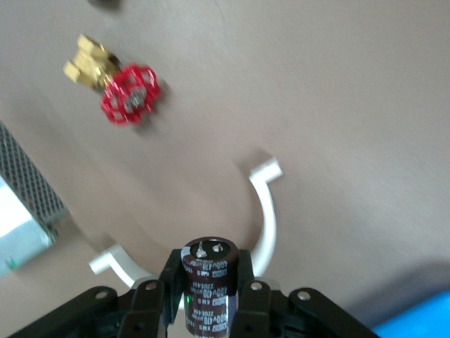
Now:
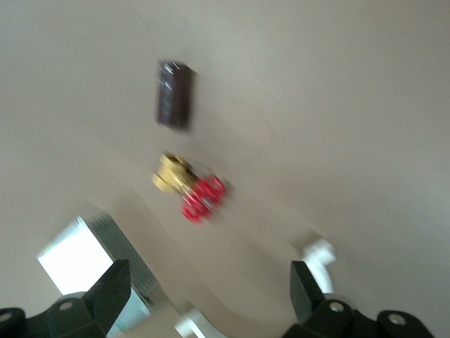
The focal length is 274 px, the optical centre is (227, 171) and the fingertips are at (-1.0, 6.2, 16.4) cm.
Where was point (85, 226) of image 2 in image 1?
out of view
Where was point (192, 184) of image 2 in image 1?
[116, 74]
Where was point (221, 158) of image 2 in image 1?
[157, 52]
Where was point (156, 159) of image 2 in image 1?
[72, 46]
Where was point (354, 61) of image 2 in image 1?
out of view
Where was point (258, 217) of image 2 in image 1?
[197, 129]
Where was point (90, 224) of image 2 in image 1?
out of view
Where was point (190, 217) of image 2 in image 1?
[110, 117]
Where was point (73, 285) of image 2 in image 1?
out of view
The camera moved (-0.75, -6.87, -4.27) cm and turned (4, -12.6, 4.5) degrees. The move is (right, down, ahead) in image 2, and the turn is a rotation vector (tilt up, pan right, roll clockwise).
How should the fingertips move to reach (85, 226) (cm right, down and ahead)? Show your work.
In image 1: out of view, so can't triangulate
Estimated depth ≈ 30.7 cm
Right of the camera ≈ -16.1 cm
Down from the camera ≈ 6.2 cm
From the fingertips = (right, down, depth) - fingertips = (-16.1, 6.2, 30.7) - (-1.0, 6.2, 16.4) = (-15.1, 0.0, 14.3) cm
Between the fingers? no
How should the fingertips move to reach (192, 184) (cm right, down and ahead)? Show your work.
In image 1: (116, 74)
Lens distortion: small
Without the rotation = (116, 74) rotated by (-4, 12.6, -4.5) degrees = (177, 106)
Shift in y = 106 - 184 = -78 px
Pixels from centre = 106 - 171 = -65 px
Depth = (focal length · move down - pixels from centre · move ahead) / shift = (274 · (-6.87) - (-65) · (-4.27)) / (-78) = (-1882.38 - 277.55) / (-78) = -2159.93 / (-78) = 27.7 cm
Right of the camera = (x - centre x) · depth / focal length = (192 - 227) · 27.7 / 274 = -3.5 cm
Down from the camera = (y - centre y) · depth / focal length = (184 - 171) · 27.7 / 274 = 1.3 cm
From the fingertips = (right, down, depth) - fingertips = (-3.5, 1.3, 27.7) - (-1.0, 6.2, 16.4) = (-2.5, -4.9, 11.3) cm
Between the fingers? no
